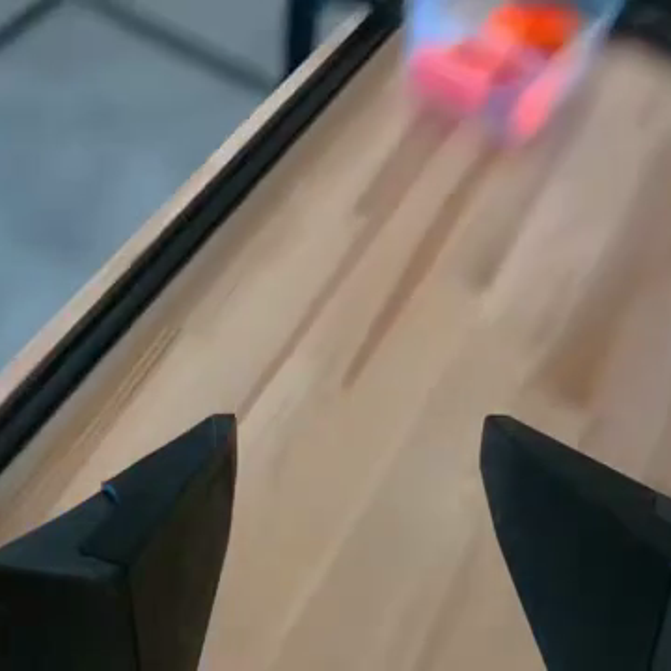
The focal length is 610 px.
Q1. What lateral offset separates the black rail located at x=144, y=301 from the gripper's fingertips, in centimetres?
A1. Left: 12.3 cm

Q2. How far does the arm still need to advance before the fingertips are even with the black rail located at x=144, y=301, in centimetres?
A2. 28.5 cm

